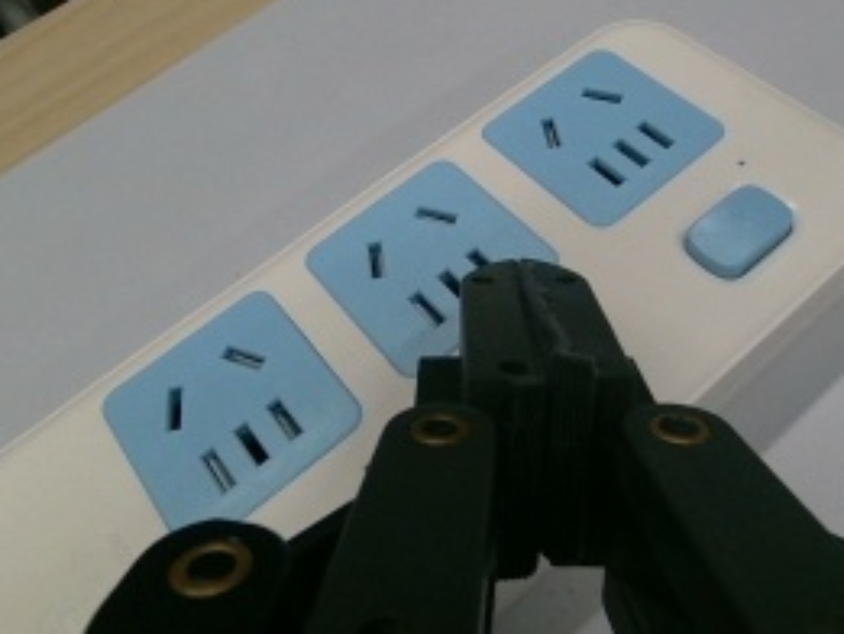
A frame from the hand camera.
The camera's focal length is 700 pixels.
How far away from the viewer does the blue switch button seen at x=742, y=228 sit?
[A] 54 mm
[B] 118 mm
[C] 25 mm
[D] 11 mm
B
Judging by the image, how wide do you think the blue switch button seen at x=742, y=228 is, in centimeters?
1.2 cm.
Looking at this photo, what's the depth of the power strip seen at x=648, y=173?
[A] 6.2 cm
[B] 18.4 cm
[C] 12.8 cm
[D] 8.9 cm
C
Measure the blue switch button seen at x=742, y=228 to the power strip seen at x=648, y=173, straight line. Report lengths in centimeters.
2.0 cm.
